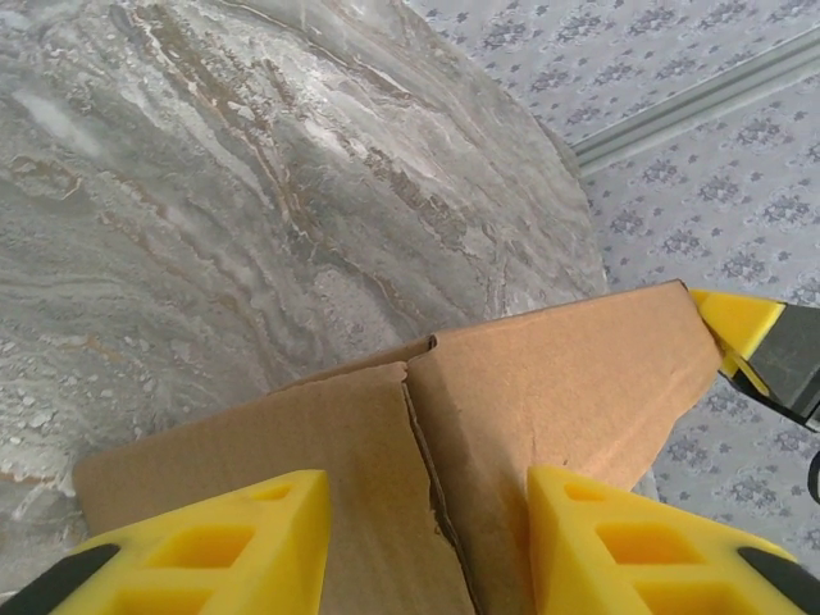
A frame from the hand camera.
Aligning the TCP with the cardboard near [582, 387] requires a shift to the right.
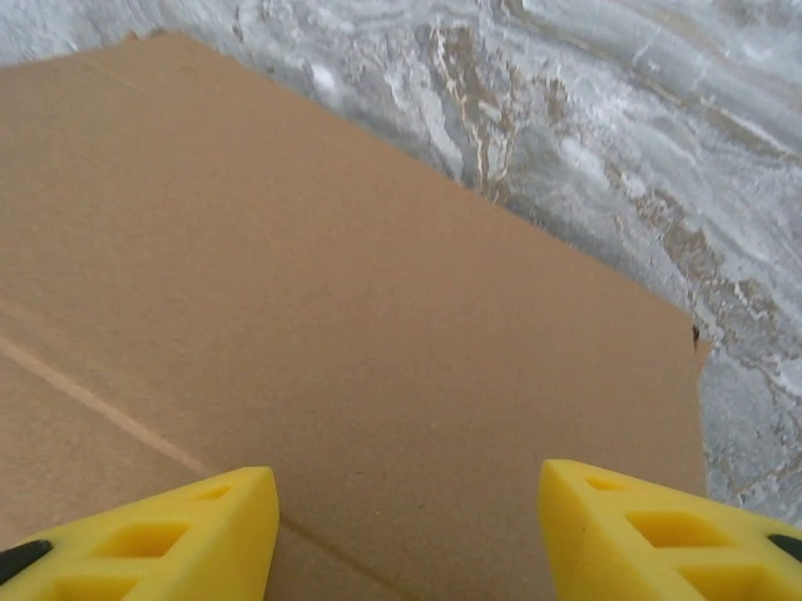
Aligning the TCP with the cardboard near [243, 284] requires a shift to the left.
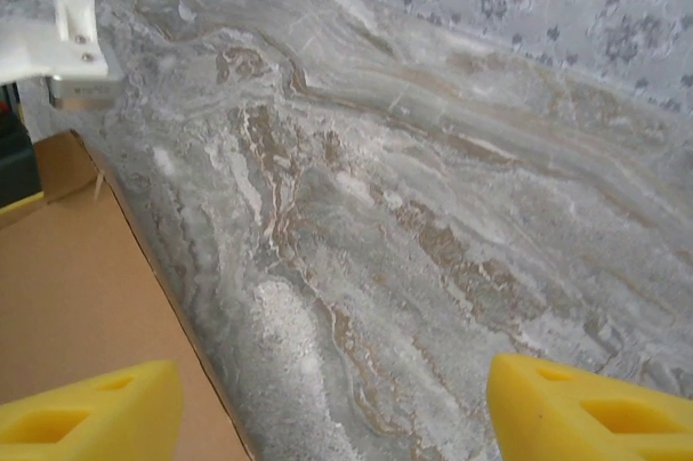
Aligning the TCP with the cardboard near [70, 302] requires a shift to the left.
